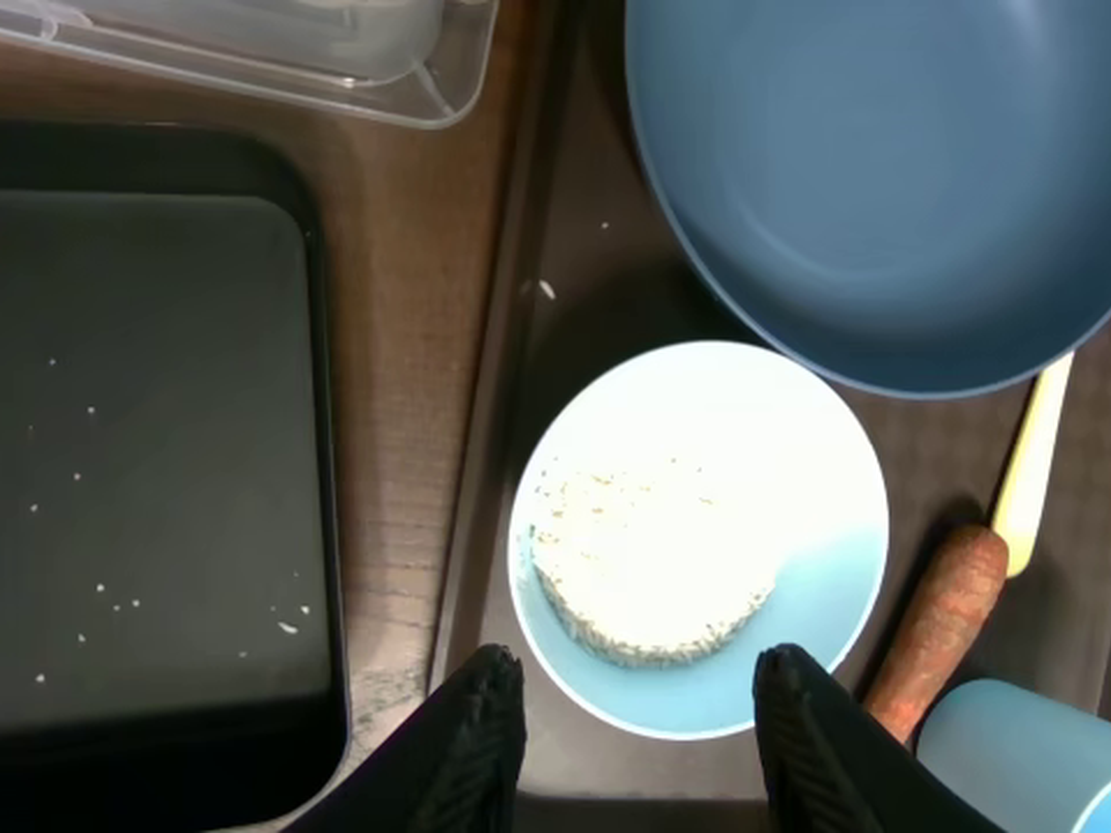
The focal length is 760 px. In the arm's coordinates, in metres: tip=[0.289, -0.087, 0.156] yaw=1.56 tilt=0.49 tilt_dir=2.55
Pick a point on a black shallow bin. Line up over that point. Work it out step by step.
Black shallow bin: pixel (119, 348)
Spot straight below the gripper: (505, 512)
Error right in the picture ≈ -0.110 m
Error up in the picture ≈ 0.047 m
Picture right, in the arm's axes = (cos(yaw), sin(yaw)) = (cos(1.56), sin(1.56)) = (0.011, 1.000)
Picture up, in the arm's axes = (-sin(yaw), cos(yaw)) = (-1.000, 0.011)
Move = error right · picture right + error up · picture up = -0.110 · (0.011, 1.000) + 0.047 · (-1.000, 0.011) = (-0.048, -0.109) m
Target = tip + move = (0.289, -0.087) + (-0.048, -0.109) = (0.241, -0.196) m
Length of the move = √((-0.048)² + (-0.109)²) = 0.119 m
Already lined up (within 0.02 m)? 0.119 ≥ 0.02, so no
